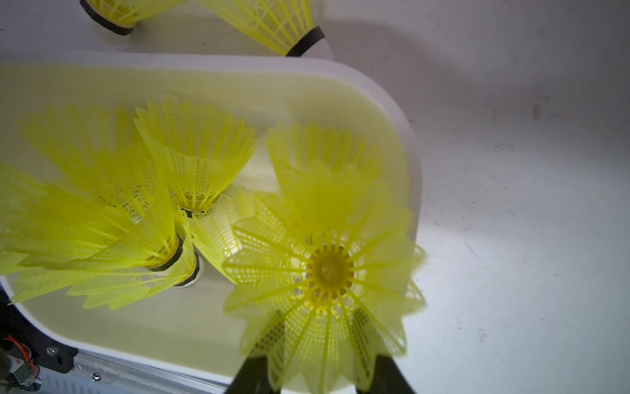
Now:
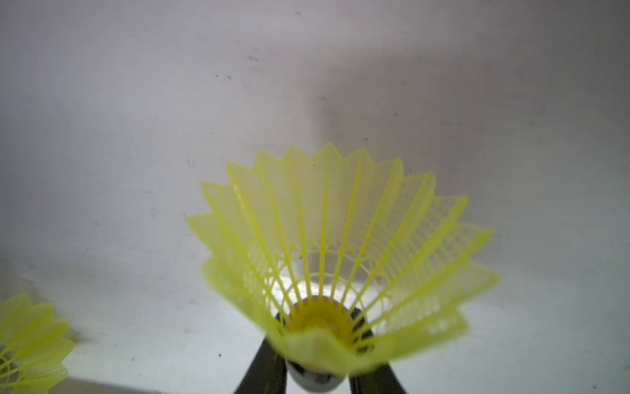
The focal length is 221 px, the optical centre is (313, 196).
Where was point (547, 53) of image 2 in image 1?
out of view
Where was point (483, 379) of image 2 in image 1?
out of view
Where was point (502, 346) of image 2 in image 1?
out of view
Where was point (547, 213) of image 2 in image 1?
out of view
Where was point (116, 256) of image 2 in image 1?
out of view
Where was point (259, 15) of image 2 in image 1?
out of view
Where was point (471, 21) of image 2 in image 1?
out of view
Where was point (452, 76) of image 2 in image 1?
out of view
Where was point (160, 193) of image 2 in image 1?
out of view
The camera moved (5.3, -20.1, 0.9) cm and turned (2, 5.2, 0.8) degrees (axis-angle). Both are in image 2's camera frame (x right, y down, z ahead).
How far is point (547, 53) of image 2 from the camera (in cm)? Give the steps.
Match in image 1: out of view, so can't triangulate
Depth by eye ≈ 8.6 cm
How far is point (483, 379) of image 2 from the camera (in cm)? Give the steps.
Match in image 1: out of view, so can't triangulate
Depth by eye ≈ 11.7 cm
